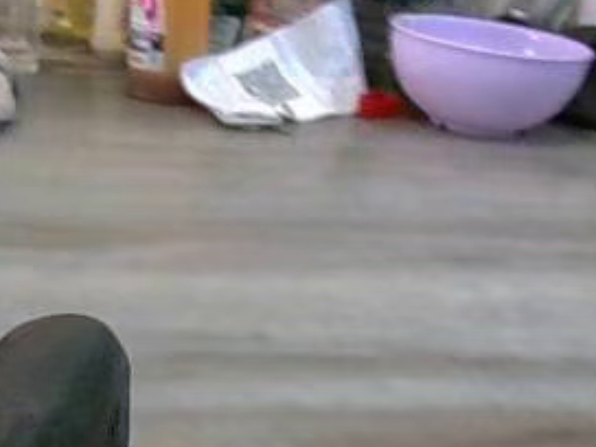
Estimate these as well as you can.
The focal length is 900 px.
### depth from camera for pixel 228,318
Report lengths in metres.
Approx. 0.32 metres.

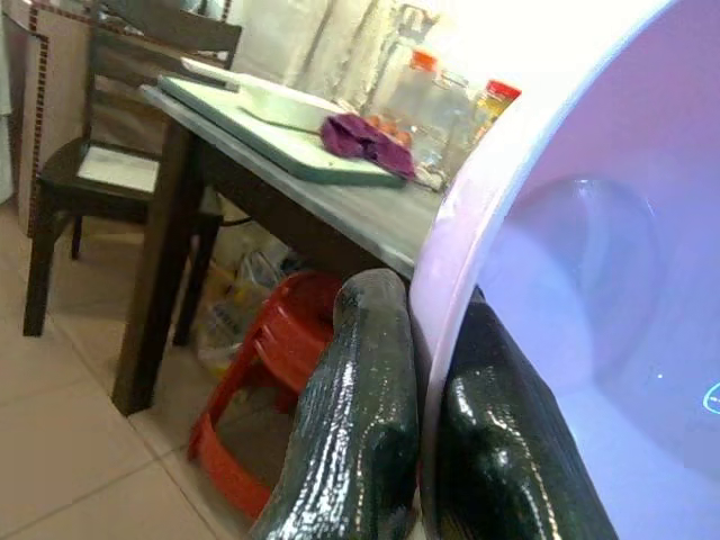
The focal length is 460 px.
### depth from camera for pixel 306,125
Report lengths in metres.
Approx. 0.83 metres.

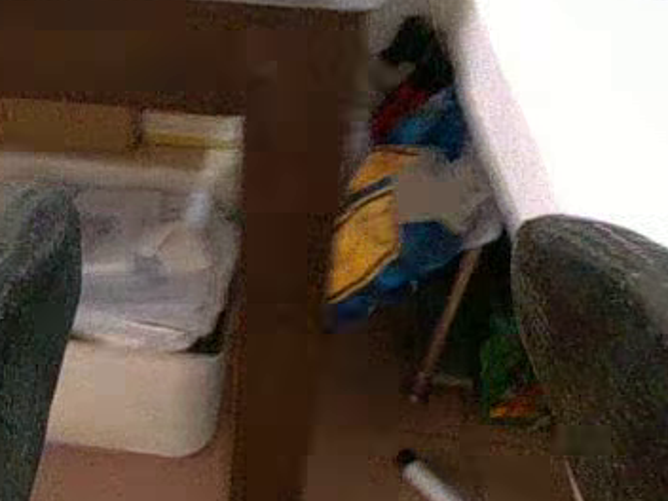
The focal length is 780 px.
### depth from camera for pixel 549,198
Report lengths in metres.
Approx. 0.25 metres.

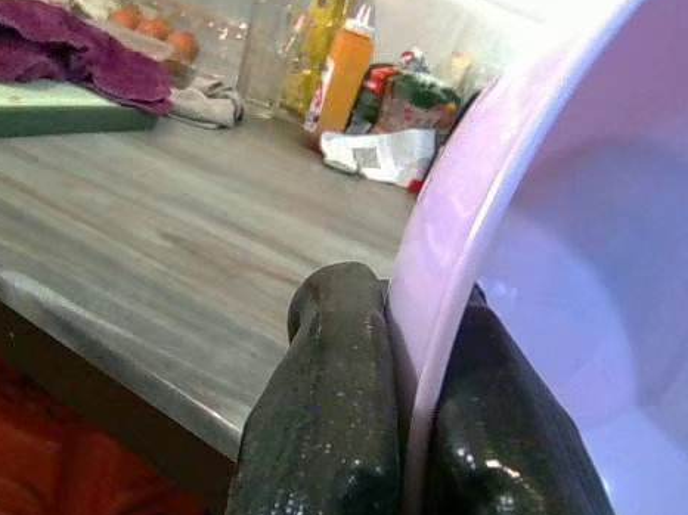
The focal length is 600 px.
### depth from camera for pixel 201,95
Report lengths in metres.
Approx. 0.70 metres.

